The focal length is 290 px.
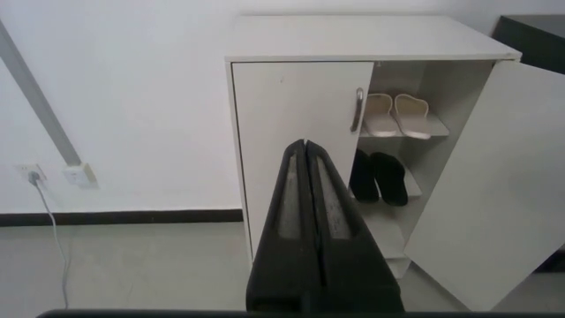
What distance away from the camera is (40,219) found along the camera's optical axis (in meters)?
1.078

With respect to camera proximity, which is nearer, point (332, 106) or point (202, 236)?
point (332, 106)

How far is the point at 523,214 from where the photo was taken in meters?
0.562

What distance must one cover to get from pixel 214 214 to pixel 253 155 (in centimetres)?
58.9

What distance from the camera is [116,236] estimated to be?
107.0 cm

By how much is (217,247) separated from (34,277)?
604mm

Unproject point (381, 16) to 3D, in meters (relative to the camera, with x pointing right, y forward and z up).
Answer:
(0.231, 0.669, 0.341)

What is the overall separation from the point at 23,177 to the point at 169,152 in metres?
0.512

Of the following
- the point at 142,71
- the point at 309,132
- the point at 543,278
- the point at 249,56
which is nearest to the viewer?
the point at 249,56

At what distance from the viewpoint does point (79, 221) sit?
108.3 centimetres

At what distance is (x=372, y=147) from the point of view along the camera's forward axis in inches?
36.78

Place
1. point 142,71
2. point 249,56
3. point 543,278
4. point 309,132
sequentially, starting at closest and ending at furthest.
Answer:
point 249,56 → point 309,132 → point 142,71 → point 543,278

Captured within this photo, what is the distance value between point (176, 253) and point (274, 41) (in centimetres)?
82.8

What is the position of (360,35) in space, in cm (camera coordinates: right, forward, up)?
(14.6, 53.9, 23.8)

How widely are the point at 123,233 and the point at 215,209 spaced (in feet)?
1.176

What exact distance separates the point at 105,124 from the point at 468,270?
1.055 m

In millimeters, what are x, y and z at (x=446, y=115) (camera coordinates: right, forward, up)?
(386, 680, 113)

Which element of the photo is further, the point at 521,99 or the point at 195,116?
the point at 195,116

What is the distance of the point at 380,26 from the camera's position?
597mm

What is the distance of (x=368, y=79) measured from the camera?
1.625ft

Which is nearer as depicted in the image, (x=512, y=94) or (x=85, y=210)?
(x=512, y=94)

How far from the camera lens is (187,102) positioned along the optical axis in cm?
80.4

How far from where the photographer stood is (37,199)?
1.016 metres
